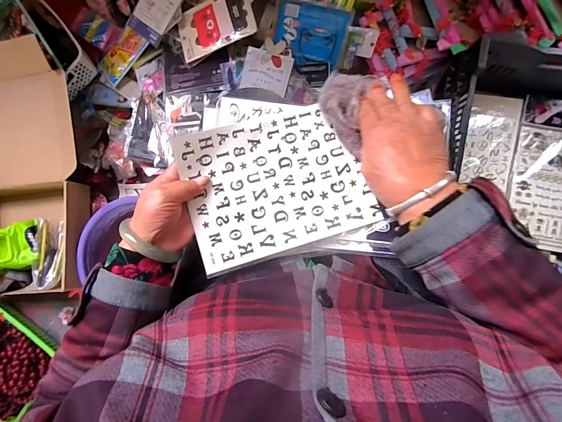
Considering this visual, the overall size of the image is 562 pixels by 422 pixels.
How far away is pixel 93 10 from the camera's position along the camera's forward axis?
0.811 m

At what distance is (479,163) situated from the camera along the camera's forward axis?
797mm

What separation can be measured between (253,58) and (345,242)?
50.3 cm

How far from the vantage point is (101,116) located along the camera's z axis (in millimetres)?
800

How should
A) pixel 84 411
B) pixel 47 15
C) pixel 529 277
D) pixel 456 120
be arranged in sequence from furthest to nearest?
1. pixel 47 15
2. pixel 456 120
3. pixel 529 277
4. pixel 84 411

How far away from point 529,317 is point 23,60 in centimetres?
98.4

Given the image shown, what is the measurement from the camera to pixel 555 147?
2.631ft

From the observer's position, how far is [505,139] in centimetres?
79.8

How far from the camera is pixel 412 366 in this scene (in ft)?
0.706

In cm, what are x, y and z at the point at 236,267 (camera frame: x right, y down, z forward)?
(-5.3, 6.5, 36.1)

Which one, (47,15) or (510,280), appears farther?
(47,15)

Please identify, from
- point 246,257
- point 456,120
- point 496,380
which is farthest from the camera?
point 456,120

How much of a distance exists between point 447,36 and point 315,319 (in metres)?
0.737

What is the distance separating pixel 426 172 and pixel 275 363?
215mm

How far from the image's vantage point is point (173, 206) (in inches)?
12.67

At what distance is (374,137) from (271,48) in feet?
1.568

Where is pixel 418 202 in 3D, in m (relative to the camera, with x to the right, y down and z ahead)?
(0.122, -0.008, 0.303)

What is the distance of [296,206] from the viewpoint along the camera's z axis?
38.4 cm

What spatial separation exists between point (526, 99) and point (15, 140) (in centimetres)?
125.6

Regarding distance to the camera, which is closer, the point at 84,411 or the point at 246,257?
the point at 84,411

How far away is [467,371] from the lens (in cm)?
21.1

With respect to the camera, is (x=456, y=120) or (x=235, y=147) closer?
(x=235, y=147)

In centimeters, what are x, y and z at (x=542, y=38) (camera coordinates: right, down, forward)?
(53.2, -35.5, 72.1)
